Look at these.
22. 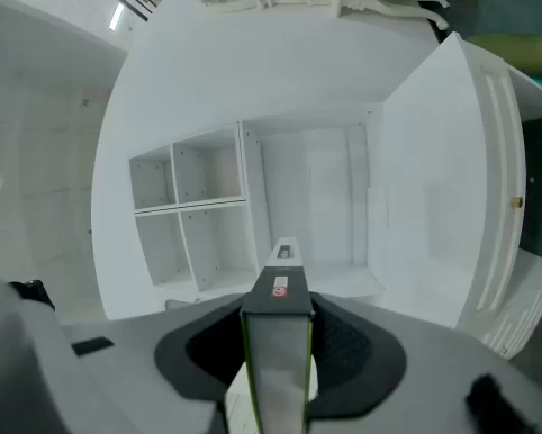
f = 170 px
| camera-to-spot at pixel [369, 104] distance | 45.5 cm |
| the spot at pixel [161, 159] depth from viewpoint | 85.6 cm |
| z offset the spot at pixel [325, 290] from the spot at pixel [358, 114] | 12.4 cm |
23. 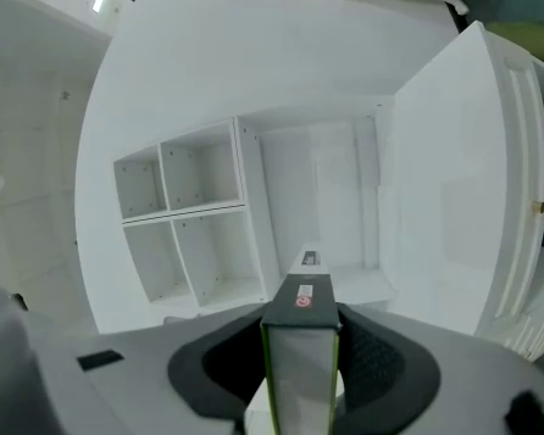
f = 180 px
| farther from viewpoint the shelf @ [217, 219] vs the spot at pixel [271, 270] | the shelf @ [217, 219] |
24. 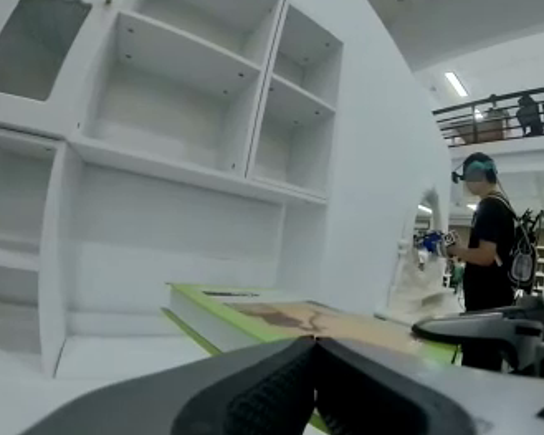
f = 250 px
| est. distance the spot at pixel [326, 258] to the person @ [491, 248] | 87.3 cm |
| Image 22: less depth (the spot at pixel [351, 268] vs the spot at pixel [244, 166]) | the spot at pixel [244, 166] |
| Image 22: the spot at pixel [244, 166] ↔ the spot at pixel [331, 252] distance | 59.8 cm |
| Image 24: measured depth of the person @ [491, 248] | 90.8 cm |
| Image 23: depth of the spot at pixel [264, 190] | 80.9 cm |
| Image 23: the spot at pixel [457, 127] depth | 22.5 cm |
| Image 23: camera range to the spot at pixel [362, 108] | 53.6 cm |
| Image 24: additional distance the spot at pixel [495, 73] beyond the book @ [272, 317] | 331.3 cm |
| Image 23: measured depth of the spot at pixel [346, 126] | 70.1 cm |
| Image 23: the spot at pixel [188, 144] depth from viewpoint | 73.8 cm |
